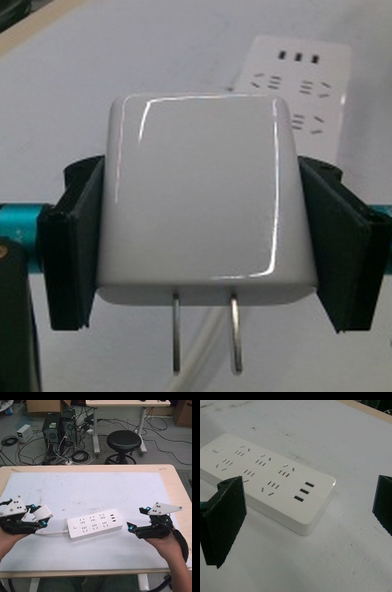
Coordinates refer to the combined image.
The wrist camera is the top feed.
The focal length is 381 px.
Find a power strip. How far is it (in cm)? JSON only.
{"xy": [296, 81], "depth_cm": 31.0}
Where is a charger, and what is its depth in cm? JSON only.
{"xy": [200, 197], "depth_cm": 9.4}
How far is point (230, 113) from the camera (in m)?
0.108
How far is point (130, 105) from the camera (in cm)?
11.2
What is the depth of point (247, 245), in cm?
8.8
